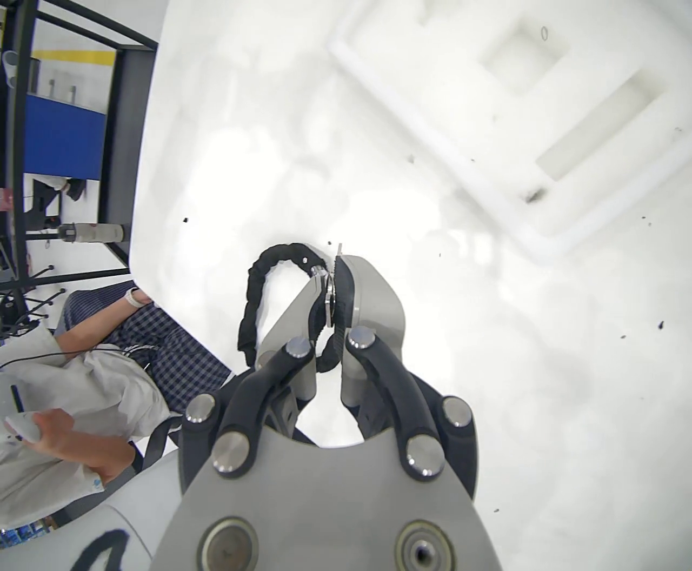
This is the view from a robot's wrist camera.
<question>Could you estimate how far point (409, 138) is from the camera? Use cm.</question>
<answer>27.6 cm</answer>
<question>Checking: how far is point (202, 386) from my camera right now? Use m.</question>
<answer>0.704 m</answer>
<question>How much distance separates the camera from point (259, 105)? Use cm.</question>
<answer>35.6 cm</answer>
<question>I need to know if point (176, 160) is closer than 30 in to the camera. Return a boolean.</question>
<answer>true</answer>
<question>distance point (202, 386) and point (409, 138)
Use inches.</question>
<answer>30.3 in</answer>
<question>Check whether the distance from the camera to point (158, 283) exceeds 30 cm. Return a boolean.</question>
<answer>true</answer>
